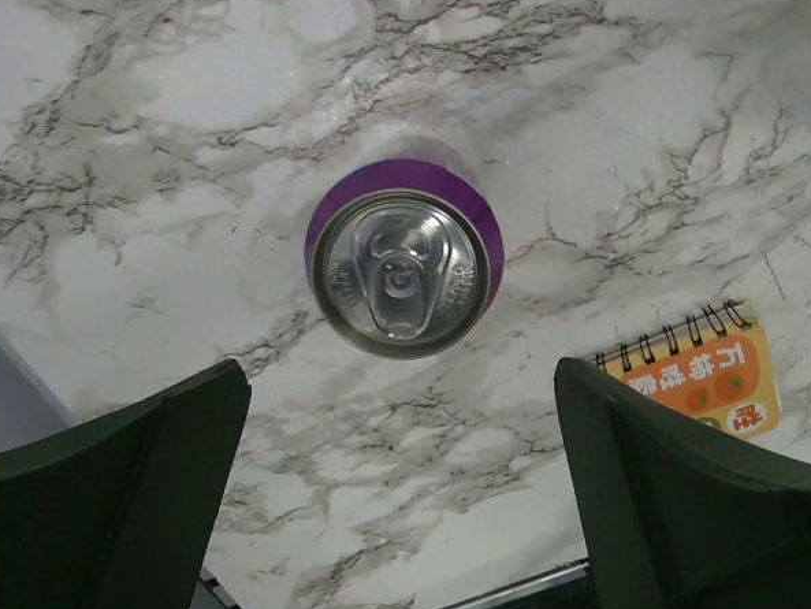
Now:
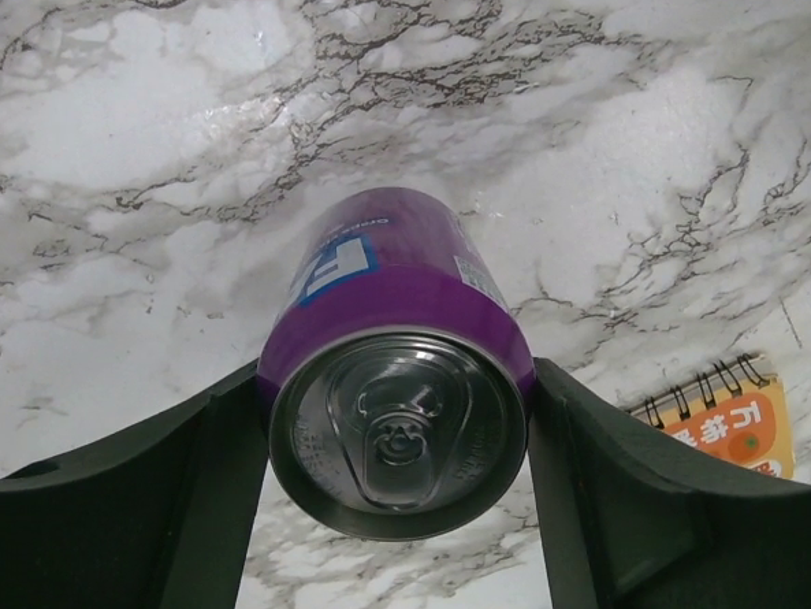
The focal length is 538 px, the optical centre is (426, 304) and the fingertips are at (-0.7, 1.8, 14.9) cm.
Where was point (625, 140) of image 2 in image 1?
[623, 104]
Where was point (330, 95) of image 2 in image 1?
[385, 61]
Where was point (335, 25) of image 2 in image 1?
[392, 6]
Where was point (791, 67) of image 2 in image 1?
[766, 47]
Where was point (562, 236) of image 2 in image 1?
[569, 184]
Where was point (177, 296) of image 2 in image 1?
[256, 219]
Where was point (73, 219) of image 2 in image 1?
[185, 153]
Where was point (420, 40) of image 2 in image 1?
[457, 19]
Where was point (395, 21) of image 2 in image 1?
[438, 3]
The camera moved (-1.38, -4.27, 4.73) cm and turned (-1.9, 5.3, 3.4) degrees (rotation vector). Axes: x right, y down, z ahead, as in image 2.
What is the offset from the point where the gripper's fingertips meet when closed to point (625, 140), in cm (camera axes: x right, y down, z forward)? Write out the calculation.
In image 1: (623, 104)
Lens distortion: small
Without the rotation = (623, 104) rotated by (1.9, -5.3, -3.4) degrees = (558, 80)
Disparity in x = 558 - 625 = -67 px
Pixels from centre = 558 - 426 = 132 px
Depth = (focal length · move right - pixels from centre · move ahead) / disparity = (538 · (-1.38) - 132 · 4.73) / (-67) = (-742.44 - 624.36) / (-67) = -1366.8 / (-67) = 20.4 cm
Right of the camera = (x - centre x) · depth / focal length = (625 - 426) · 20.4 / 538 = 7.5 cm
Down from the camera = (y - centre y) · depth / focal length = (140 - 304) · 20.4 / 538 = -6.2 cm
From the fingertips = (right, down, depth) - fingertips = (7.5, -6.2, 20.4) - (-0.7, 1.8, 14.9) = (8.2, -8.0, 5.5) cm
Between the fingers? no
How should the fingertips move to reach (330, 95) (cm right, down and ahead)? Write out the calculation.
In image 1: (385, 61)
Lens distortion: small
Without the rotation = (385, 61) rotated by (1.9, -5.3, -3.4) degrees = (318, 40)
Disparity in y = 40 - 95 = -55 px
Pixels from centre = 40 - 304 = -264 px
Depth = (focal length · move down - pixels from centre · move ahead) / disparity = (538 · (-4.27) - (-264) · 4.73) / (-55) = (-2297.26 - (-1248.72)) / (-55) = -1048.54 / (-55) = 19.1 cm
Right of the camera = (x - centre x) · depth / focal length = (330 - 426) · 19.1 / 538 = -3.4 cm
Down from the camera = (y - centre y) · depth / focal length = (95 - 304) · 19.1 / 538 = -7.4 cm
From the fingertips = (right, down, depth) - fingertips = (-3.4, -7.4, 19.1) - (-0.7, 1.8, 14.9) = (-2.7, -9.2, 4.2) cm
Between the fingers? no
